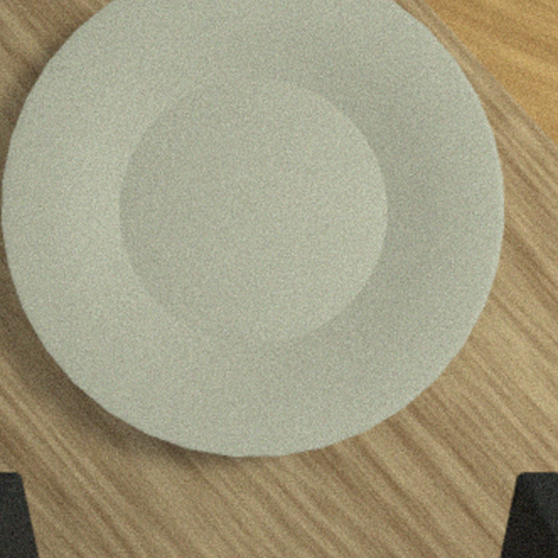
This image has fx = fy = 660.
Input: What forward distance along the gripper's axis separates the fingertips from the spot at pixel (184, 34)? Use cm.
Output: 20.7
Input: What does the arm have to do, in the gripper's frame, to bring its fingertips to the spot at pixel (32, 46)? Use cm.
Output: 10.0 to the left, 4.9 up, 21.6 forward
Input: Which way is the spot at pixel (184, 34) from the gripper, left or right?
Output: left
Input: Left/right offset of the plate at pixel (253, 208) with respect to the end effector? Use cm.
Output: 0.5 to the left
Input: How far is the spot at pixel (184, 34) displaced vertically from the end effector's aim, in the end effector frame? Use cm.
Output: 5.5 up
